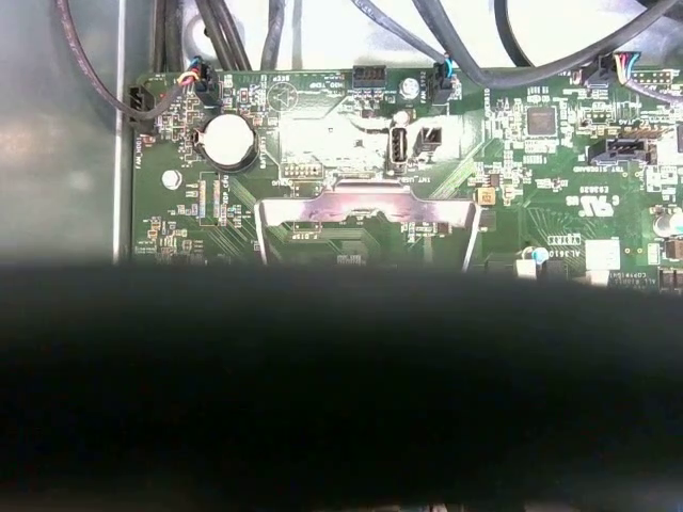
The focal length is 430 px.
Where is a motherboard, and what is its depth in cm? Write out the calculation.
Pixel: (378, 165)
Edges: (406, 265), (417, 69)
Apparent span = √((417 − 406)² + (265 − 69)²) = 196 px
Physical span ≈ 7.8 cm
Depth = focal length × physical span / apparent span = 430 × 7.8 / 196 = 17.1 cm
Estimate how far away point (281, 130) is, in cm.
16.7
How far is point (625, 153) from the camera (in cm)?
15.9
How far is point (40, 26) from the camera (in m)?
0.121
